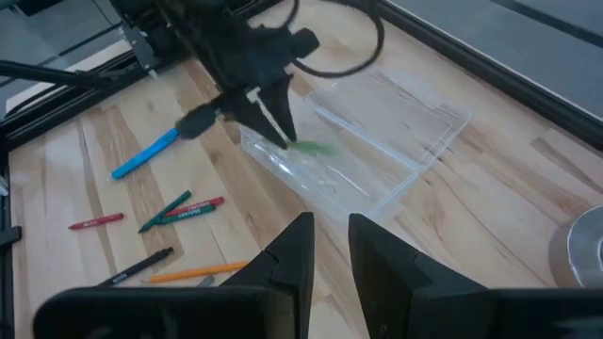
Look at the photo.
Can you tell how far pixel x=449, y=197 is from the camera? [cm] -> 37.2 cm
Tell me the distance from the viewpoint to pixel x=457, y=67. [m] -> 0.474 m
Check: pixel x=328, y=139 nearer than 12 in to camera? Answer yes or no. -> no
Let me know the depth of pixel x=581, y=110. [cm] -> 38.1 cm
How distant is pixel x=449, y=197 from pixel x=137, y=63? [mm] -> 617 mm
